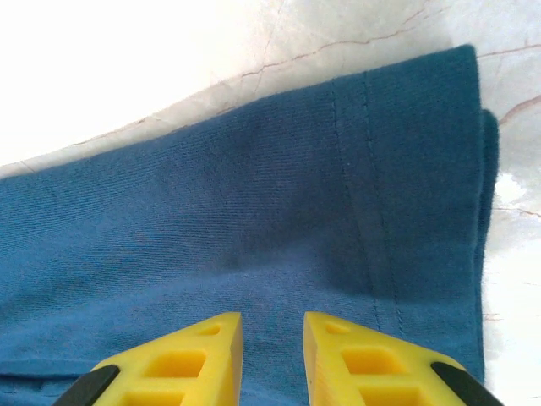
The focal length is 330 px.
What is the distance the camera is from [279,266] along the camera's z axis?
0.103 meters

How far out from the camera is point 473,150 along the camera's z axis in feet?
0.215

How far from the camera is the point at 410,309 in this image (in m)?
0.097

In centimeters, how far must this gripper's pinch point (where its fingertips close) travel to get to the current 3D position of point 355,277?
2.8

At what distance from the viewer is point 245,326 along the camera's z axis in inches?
4.78

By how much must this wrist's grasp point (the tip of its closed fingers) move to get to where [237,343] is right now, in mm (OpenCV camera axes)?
(-9, 0, -10)

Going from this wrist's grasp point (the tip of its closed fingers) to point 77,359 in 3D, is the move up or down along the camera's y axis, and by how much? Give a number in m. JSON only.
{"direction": "down", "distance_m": 0.044}

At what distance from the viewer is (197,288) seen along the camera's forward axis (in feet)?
0.386

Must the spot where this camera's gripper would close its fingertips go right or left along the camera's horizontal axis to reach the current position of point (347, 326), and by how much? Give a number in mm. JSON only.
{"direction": "right", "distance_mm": 18}

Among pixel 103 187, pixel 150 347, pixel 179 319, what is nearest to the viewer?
pixel 150 347

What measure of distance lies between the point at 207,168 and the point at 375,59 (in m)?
0.047

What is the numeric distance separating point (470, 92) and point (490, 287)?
6.1cm

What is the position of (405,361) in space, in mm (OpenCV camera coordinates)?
(27, 30, 64)

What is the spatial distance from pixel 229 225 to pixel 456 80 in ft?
0.209

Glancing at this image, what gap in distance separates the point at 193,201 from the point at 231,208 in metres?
0.011

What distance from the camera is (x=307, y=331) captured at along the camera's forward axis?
0.084 meters

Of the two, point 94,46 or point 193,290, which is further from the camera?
point 193,290

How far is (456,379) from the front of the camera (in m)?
0.058

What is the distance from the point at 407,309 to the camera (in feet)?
0.319

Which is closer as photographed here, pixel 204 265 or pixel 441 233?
pixel 441 233

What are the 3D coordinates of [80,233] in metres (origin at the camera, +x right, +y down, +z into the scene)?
(-0.064, 0.010, 0.113)

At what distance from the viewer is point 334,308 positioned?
10.6 centimetres

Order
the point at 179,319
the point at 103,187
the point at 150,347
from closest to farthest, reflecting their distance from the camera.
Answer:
the point at 150,347
the point at 103,187
the point at 179,319

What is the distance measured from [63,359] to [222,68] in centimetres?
17.4

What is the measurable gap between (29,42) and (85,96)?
2.0 centimetres

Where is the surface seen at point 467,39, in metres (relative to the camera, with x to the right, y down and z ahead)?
(0.041, -0.033, 0.067)
